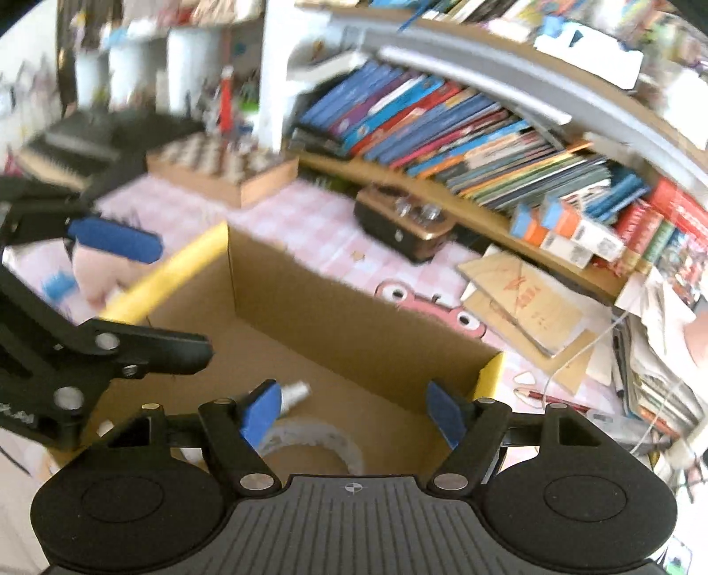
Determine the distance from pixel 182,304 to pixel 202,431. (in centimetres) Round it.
19
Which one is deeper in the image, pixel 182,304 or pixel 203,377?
pixel 203,377
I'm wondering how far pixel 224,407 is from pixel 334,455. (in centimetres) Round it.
19
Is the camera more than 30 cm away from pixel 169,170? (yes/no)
Yes.
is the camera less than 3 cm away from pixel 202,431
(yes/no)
No.
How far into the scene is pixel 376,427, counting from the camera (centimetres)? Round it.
28
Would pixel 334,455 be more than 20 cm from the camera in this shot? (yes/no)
Yes.
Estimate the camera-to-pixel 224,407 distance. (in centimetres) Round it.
9
